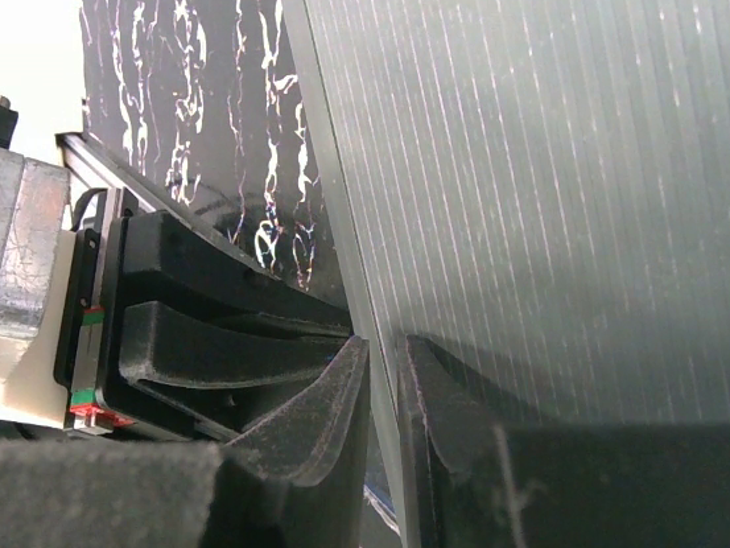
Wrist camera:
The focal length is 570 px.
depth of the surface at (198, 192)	46.4 centimeters
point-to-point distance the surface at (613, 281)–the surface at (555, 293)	1.3 centimeters
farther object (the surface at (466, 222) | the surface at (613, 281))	the surface at (466, 222)
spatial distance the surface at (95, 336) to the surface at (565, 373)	12.6 centimeters
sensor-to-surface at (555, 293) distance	11.4 centimeters
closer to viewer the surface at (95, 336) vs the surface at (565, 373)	the surface at (565, 373)
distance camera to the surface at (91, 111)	63.1 centimeters
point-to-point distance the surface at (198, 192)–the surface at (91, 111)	25.9 centimeters
